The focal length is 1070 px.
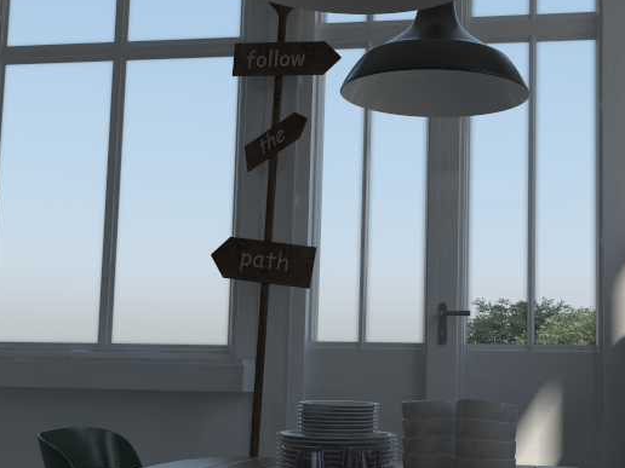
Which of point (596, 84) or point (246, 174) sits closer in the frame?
point (596, 84)

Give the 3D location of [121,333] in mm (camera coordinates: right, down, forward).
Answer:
(-846, 444, 4908)

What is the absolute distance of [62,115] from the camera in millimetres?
5132

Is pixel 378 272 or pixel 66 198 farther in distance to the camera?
pixel 66 198

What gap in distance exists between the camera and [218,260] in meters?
4.51

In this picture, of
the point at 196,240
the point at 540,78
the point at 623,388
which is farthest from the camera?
the point at 196,240

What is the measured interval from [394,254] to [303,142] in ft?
2.09

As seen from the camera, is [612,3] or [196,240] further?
[196,240]

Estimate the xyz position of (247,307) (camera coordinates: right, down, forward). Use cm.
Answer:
(-28, 32, 468)

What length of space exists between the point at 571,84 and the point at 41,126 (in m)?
2.45

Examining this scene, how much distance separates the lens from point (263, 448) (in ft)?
15.0

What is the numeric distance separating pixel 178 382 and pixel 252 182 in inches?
36.2

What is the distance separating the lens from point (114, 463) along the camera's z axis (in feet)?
12.2

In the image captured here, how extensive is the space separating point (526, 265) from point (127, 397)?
1.83 m

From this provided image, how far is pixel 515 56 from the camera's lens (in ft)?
15.0

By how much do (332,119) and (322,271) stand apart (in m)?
0.68

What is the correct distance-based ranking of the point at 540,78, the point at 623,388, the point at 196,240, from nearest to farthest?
the point at 623,388, the point at 540,78, the point at 196,240

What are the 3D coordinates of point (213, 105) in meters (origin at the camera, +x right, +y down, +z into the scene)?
(-0.44, -0.58, 4.93)

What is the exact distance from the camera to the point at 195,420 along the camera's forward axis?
15.4ft

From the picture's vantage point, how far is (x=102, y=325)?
493 centimetres

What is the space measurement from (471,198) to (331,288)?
72 cm

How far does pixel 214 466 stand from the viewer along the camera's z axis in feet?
9.71

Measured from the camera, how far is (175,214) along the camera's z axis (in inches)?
193
